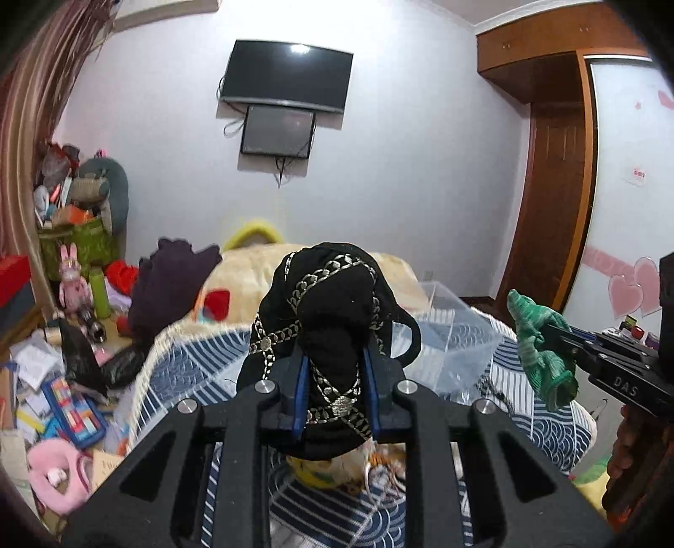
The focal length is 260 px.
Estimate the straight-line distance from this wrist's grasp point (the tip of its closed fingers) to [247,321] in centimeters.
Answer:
51.5

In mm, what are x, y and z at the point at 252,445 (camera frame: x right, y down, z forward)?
(-21, 44, 53)

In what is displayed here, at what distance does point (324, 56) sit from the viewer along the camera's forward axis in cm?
113.1

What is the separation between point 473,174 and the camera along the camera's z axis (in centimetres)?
173.0

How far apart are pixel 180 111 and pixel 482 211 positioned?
230.8 centimetres

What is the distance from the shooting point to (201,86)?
1.072 metres

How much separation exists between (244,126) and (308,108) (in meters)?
0.376

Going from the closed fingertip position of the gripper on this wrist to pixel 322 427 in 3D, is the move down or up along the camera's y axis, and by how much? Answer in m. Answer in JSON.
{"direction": "down", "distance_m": 0.029}

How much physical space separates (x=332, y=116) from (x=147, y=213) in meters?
1.290

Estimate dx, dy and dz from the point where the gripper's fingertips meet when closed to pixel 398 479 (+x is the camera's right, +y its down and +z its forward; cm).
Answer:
(5.2, 14.1, 3.4)

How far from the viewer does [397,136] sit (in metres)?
1.494

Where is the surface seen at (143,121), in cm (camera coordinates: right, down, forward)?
(-118.1, -92.2, 103.5)

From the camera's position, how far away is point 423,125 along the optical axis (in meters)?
1.499

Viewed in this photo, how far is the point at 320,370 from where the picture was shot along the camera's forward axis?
0.332 ft

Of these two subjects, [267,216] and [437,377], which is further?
[267,216]

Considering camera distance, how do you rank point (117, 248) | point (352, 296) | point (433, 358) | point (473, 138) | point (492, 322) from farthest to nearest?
1. point (473, 138)
2. point (117, 248)
3. point (492, 322)
4. point (433, 358)
5. point (352, 296)

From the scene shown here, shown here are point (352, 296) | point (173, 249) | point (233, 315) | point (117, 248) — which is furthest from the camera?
point (117, 248)

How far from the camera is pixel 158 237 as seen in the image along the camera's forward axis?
4.402 feet

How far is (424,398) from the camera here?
0.070 meters

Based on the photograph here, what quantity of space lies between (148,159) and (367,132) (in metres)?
1.377

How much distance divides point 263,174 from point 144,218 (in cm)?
81.8

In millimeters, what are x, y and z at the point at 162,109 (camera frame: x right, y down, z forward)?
(-1045, -978, 1052)

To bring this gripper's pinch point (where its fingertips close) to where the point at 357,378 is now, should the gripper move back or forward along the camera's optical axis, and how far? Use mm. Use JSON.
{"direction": "back", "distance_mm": 29}

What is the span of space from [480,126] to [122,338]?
2.462 m

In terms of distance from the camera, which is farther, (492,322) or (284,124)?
(284,124)

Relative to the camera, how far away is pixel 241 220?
57.68 inches

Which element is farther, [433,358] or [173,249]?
[173,249]
